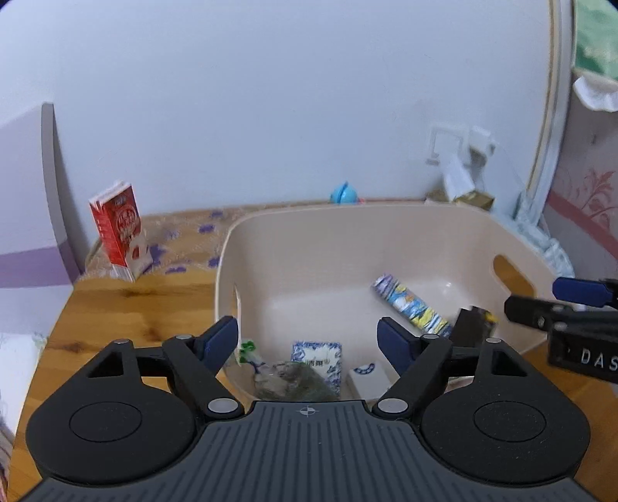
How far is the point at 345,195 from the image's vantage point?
46.6cm

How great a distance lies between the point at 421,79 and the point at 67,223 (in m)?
0.81

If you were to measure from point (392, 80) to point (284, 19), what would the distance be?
228 millimetres

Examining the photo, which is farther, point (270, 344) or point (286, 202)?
point (286, 202)

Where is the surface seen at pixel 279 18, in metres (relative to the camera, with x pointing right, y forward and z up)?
(-0.049, 0.365, 0.395)

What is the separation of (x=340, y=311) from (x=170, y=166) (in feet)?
1.34

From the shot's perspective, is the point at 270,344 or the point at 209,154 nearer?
the point at 270,344

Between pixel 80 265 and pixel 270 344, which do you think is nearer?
pixel 270 344

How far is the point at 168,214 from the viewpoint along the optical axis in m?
0.52

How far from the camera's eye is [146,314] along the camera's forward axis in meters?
0.31

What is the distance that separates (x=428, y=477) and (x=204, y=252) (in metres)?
0.43

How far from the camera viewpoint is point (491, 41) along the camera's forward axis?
15.94 inches

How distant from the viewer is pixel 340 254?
31.7 centimetres

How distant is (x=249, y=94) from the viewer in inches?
17.29

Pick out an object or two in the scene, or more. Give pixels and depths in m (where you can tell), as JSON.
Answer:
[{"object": "blue-and-white packet", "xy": [318, 361]}, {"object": "beige bin", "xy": [294, 231], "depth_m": 0.291}, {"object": "red carton", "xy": [118, 227], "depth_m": 0.314}]

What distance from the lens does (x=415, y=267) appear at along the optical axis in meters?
0.34

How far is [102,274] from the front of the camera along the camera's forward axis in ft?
1.20

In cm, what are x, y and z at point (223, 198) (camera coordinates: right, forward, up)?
(-16.6, 54.5, 10.7)
